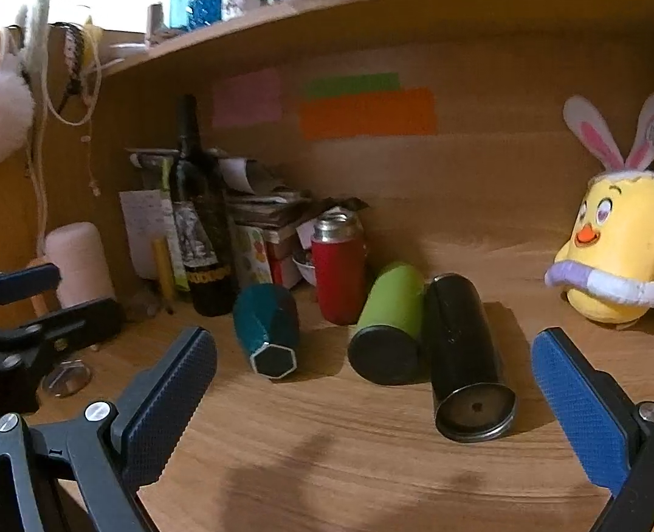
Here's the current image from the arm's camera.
<question>Depth comparison between the black cup at <462, 358> and the pink mug at <79, 264>: which is farther?
(A) the pink mug
(B) the black cup</question>
<answer>(A)</answer>
<question>How much distance separates the camera from the teal faceted cup at <267, 328>?
(A) 35.8 cm
(B) 65.4 cm</question>
<answer>(A)</answer>
<question>How far does the camera sit from the spot at pixel <414, 171>?
(A) 50.9 cm
(B) 74.6 cm</question>
<answer>(A)</answer>
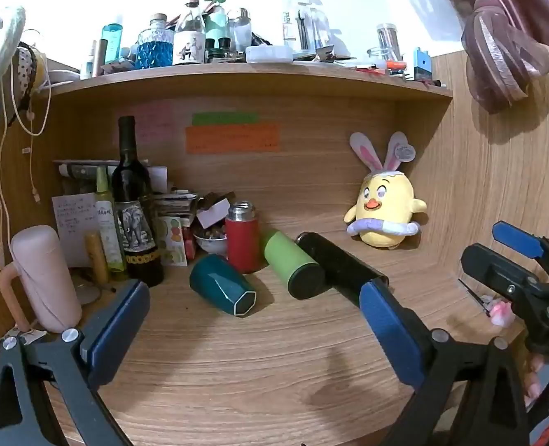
<question>Depth comparison between the wood-grain desk at <239, 375> and the upright red steel flask at <242, 237>: which is farther?
(A) the upright red steel flask
(B) the wood-grain desk</question>
<answer>(A)</answer>
<question>How much distance separates the camera from the spot at pixel <452, 240>?
(A) 43.8 cm
(B) 91.3 cm</question>
<answer>(A)</answer>
<question>How far does the camera sit from the spot at pixel <252, 253>?
(A) 93.2 cm
(B) 22.9 cm
(C) 188.0 cm
(D) 46.2 cm</question>
<answer>(D)</answer>
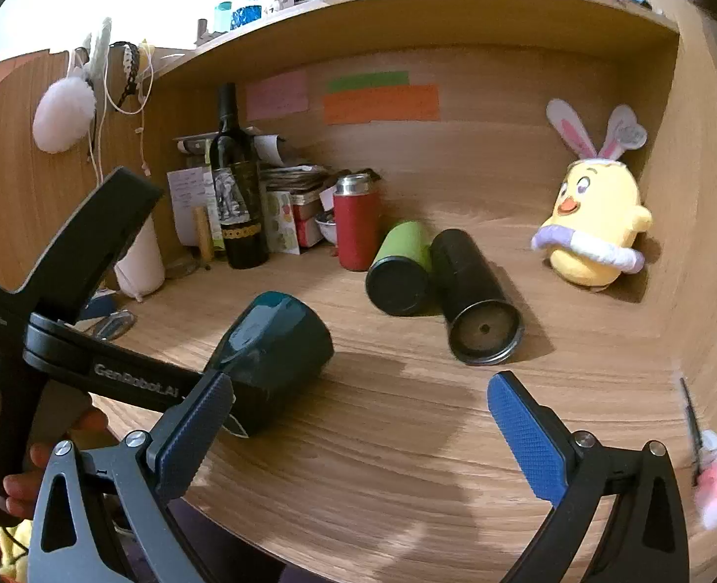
<question>Depth comparison between the cup at <276, 351> and the yellow plush chick at <594, 223>: which is farther?
(A) the yellow plush chick
(B) the cup</question>
<answer>(A)</answer>
<question>How much distance separates the camera from the spot at pixel <321, 75>?
(A) 64.6 cm
(B) 92.3 cm
(C) 45.3 cm
(D) 131.9 cm</question>
<answer>(C)</answer>
<question>How far does the camera sit from the wine bottle at <239, 194>?
(A) 138.8 cm
(B) 75.3 cm
(C) 22.1 cm
(D) 40.8 cm</question>
<answer>(D)</answer>
